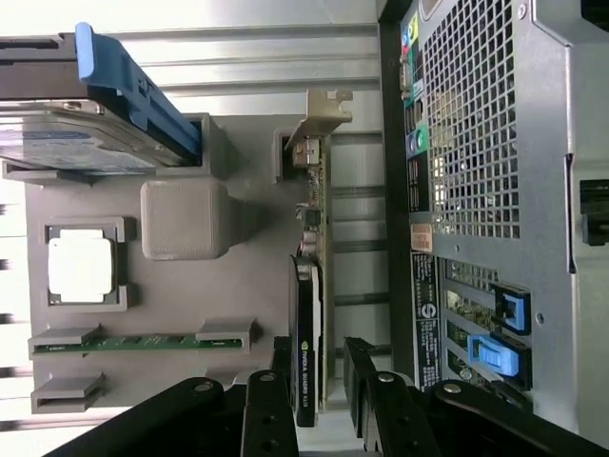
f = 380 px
[request] Please report the distance between the lens and the gpu. Use cm.
[reply] Around 19.7 centimeters.
